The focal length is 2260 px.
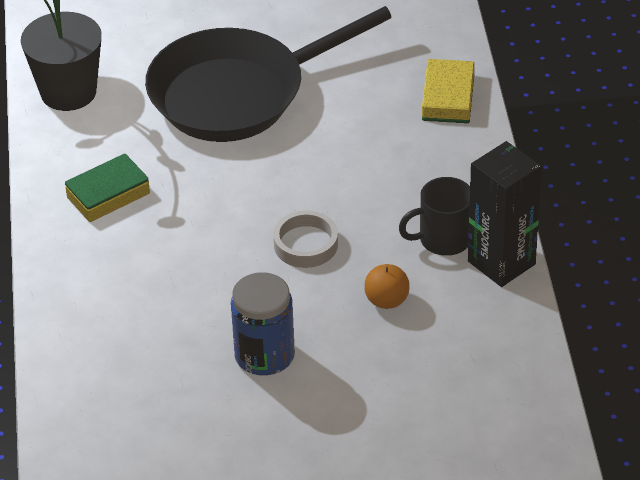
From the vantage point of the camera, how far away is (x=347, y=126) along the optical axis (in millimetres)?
3451

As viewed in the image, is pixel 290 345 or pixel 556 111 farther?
pixel 556 111

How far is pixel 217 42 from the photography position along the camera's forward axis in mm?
3555

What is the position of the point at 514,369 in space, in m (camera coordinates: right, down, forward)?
(0.266, 0.177, 3.096)

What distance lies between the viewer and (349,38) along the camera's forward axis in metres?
3.522

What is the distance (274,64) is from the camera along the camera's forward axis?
3.532m

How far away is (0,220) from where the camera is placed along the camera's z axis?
4225mm

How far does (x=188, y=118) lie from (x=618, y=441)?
94.6 centimetres

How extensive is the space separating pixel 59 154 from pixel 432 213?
60.3cm

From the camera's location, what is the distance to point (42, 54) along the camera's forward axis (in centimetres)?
341.5

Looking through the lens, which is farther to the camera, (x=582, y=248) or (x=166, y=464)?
(x=582, y=248)

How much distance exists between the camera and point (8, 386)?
393.4 cm

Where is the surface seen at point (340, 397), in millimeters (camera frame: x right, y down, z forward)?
(28, 214, 3068)

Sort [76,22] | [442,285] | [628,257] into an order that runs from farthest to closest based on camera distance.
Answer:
1. [628,257]
2. [76,22]
3. [442,285]

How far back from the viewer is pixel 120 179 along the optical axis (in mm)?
3332

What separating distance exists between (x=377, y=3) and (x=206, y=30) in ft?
0.973

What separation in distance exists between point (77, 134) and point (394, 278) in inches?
23.79
